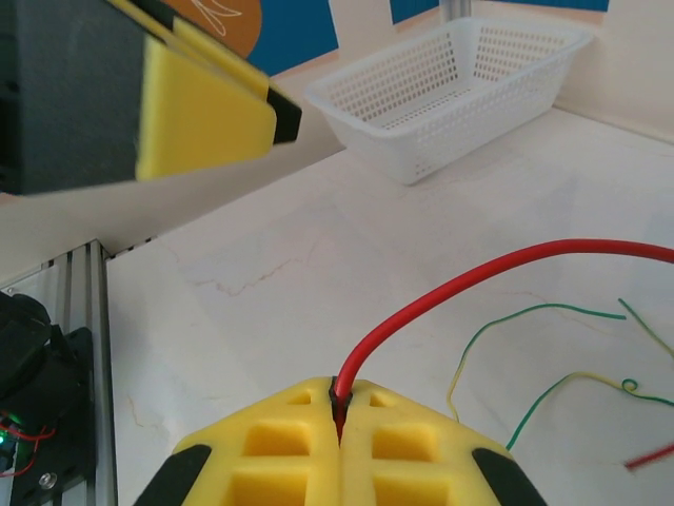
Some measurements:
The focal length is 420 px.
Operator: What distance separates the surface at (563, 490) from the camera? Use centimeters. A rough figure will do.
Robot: Looks like 27 cm.
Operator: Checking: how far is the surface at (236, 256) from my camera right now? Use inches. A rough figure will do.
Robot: It's roughly 21 in from the lens.
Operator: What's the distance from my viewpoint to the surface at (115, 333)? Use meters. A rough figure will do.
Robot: It's about 0.49 m away.
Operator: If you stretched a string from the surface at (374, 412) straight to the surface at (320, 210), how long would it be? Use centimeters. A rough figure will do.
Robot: About 51 cm, straight-line.
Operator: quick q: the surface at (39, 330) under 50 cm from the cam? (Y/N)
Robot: Y
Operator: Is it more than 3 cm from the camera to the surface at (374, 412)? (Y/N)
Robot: Y
